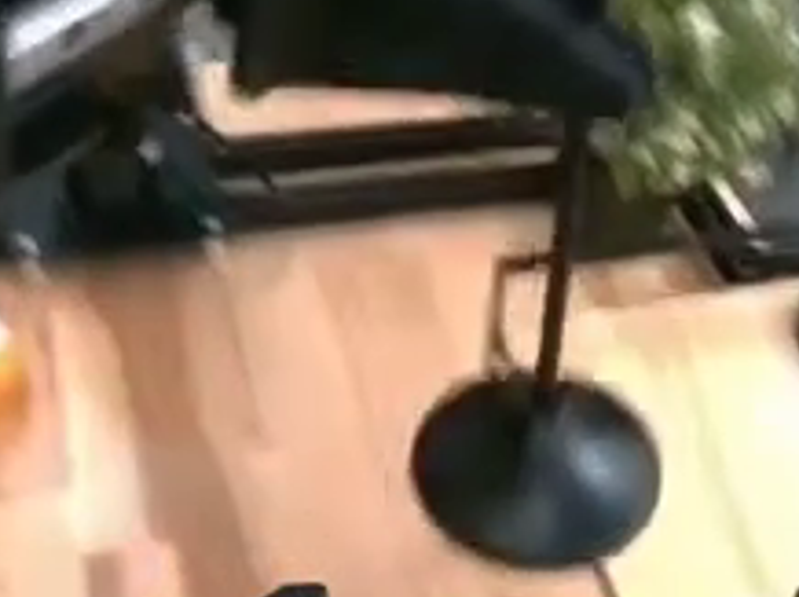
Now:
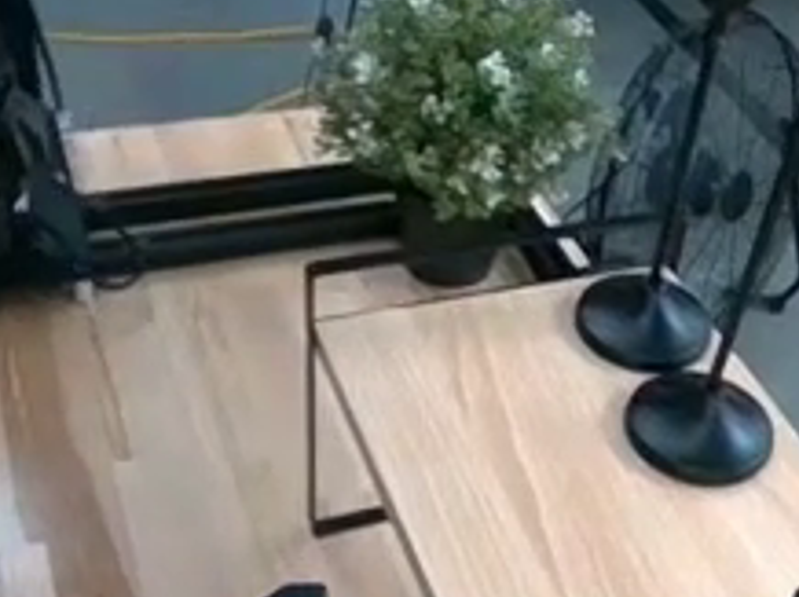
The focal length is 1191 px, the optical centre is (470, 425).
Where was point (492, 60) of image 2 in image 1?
[695, 13]
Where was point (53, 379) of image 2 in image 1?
[180, 350]
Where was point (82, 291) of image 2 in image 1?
[213, 250]
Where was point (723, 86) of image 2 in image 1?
out of view
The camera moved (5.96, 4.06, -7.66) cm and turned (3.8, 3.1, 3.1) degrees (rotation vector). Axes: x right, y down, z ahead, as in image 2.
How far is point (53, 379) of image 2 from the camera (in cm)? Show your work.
Same point in image 1: (180, 350)
Lens distortion: small
Corrected for the turn = (180, 350) rotated by (-3.8, -3.1, -3.1) degrees = (110, 446)
Parallax in y = 446 - 379 = 67 px
Pixels from centre = 446 - 425 = 21 px
Depth = (focal length * move down - pixels from centre * move ahead) / parallax = (1191 * 4.06 - 21 * (-7.66)) / 67 = (4835.46 - (-160.86)) / 67 = 4996.32 / 67 = 74.6 cm
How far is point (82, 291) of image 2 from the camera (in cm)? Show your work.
Same point in image 1: (213, 250)
Lens distortion: small
Corrected for the turn = (213, 250) rotated by (-3.8, -3.1, -3.1) degrees = (140, 344)
Parallax in x = 140 - 82 = 58 px
Pixels from centre = 140 - 470 = -330 px
Depth = (focal length * move right - pixels from centre * move ahead) / parallax = (1191 * 5.96 - (-330) * (-7.66)) / 58 = (7098.36 - 2527.8) / 58 = 4570.56 / 58 = 78.8 cm
